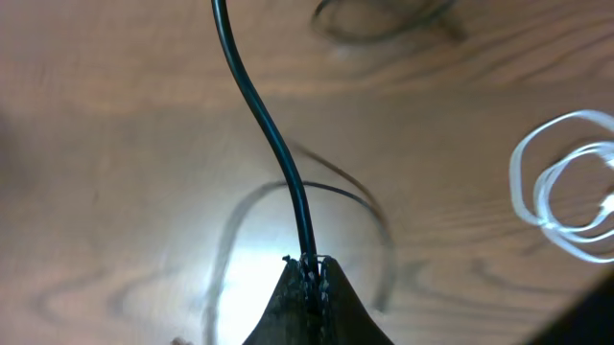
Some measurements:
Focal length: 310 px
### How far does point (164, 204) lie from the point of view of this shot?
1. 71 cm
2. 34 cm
2. 34 cm

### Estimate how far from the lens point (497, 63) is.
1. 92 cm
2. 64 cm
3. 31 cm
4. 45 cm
3. 31 cm

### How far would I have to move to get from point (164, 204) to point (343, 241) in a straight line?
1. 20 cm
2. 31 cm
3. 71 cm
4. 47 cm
1. 20 cm

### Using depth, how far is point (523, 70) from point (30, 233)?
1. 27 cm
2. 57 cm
2. 57 cm

